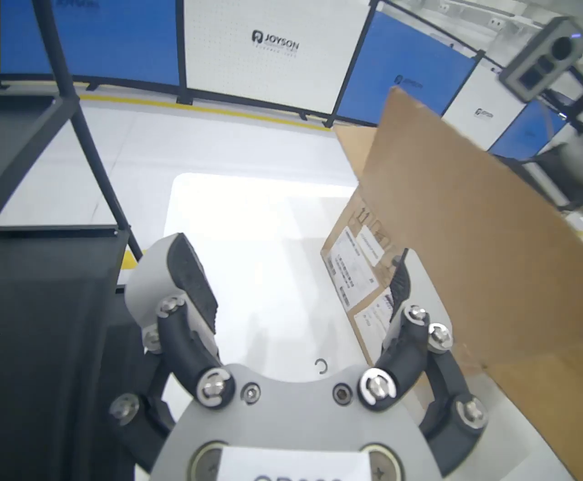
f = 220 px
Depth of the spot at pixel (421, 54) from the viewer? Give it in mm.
approximately 2029 millimeters
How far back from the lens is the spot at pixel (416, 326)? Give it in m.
approximately 0.077 meters
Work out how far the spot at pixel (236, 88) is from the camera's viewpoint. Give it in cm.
approximately 198.8 centimeters
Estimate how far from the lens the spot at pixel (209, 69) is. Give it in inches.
approximately 71.7 inches
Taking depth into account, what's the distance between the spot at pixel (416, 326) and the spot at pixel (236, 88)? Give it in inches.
approximately 97.8 inches
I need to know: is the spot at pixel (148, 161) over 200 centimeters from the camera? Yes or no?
no
